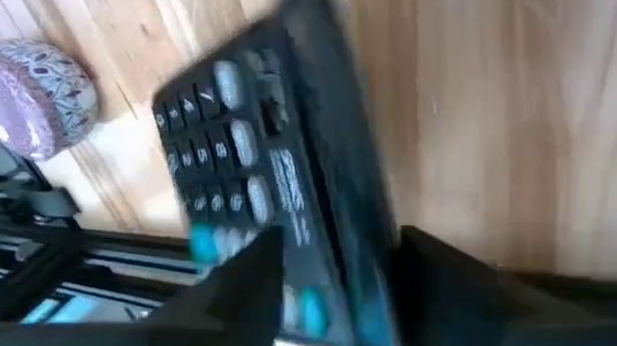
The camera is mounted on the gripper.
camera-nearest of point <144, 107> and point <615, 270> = Point <615, 270>
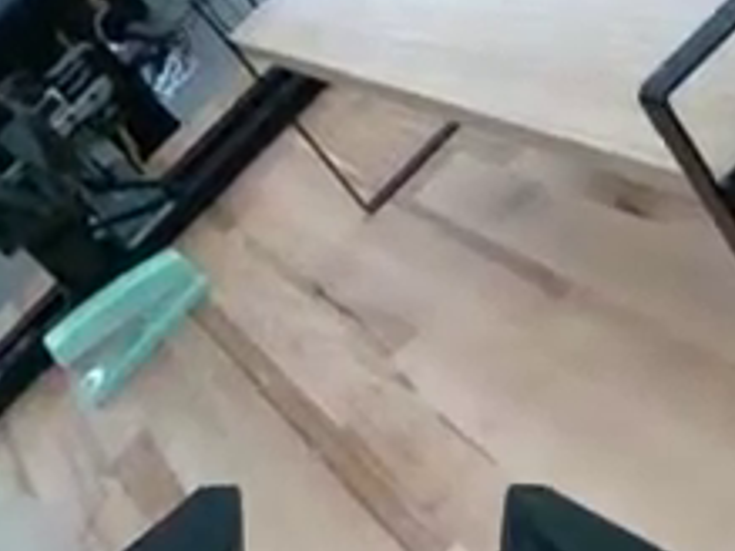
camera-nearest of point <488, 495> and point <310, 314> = Point <488, 495>
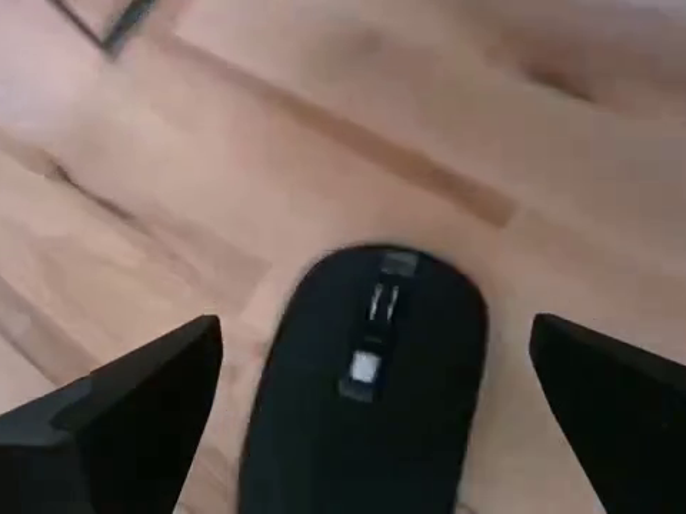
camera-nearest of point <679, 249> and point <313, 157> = Point <679, 249>
